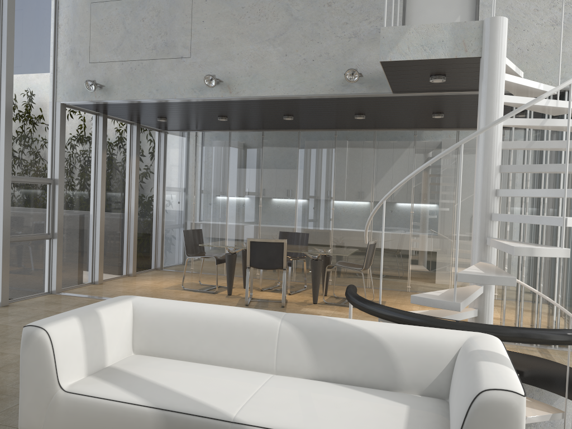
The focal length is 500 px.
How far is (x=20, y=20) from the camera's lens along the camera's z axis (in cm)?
634

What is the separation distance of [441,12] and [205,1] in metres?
2.86

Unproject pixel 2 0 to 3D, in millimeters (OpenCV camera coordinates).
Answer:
(-3448, -2605, 6024)

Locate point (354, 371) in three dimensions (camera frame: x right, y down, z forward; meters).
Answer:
(0.40, 0.92, 2.90)

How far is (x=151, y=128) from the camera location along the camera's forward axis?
927 cm

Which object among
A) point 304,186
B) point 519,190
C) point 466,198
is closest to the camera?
point 519,190

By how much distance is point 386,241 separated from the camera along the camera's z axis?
27.4ft

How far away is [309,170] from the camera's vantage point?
28.6ft

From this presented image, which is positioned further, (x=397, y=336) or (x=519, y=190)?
(x=519, y=190)

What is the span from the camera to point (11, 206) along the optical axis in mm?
6327

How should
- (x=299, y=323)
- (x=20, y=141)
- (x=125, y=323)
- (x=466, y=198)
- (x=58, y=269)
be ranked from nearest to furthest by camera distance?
(x=299, y=323) → (x=125, y=323) → (x=20, y=141) → (x=58, y=269) → (x=466, y=198)

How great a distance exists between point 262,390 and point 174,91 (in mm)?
4634

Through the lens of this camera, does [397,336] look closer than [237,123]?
Yes

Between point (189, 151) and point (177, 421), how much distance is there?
24.2 ft

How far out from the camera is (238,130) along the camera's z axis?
357 inches

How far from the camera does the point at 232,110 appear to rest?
709 centimetres

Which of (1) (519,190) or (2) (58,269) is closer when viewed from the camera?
(1) (519,190)

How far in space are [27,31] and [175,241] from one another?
4.40 m

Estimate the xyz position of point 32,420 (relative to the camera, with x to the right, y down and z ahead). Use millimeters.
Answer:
(-1400, 1138, 2738)

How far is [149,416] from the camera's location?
2523 mm

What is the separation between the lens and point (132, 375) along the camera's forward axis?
114 inches

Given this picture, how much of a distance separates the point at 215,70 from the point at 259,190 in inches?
122

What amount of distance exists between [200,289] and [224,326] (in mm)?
4734
